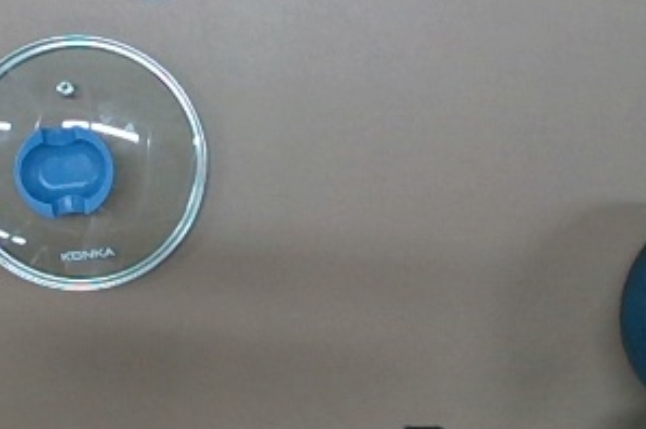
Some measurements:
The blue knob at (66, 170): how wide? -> 0.060 m
